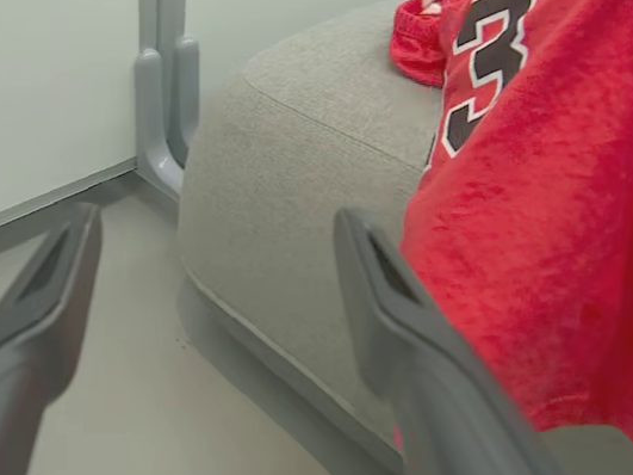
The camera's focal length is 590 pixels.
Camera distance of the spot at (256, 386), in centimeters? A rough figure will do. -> 63 centimeters
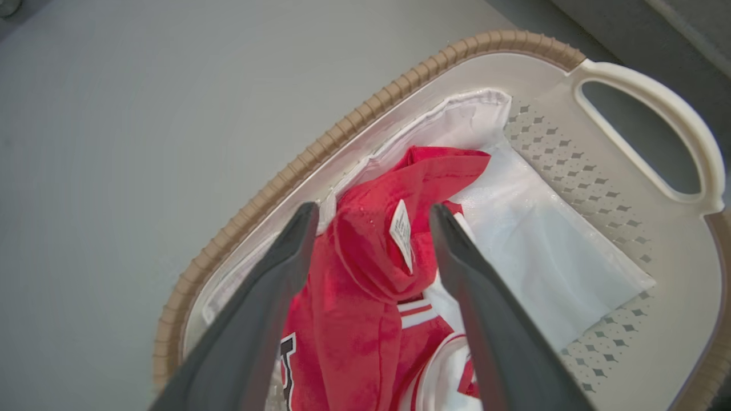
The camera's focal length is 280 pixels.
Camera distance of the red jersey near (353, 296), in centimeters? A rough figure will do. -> 15 centimeters
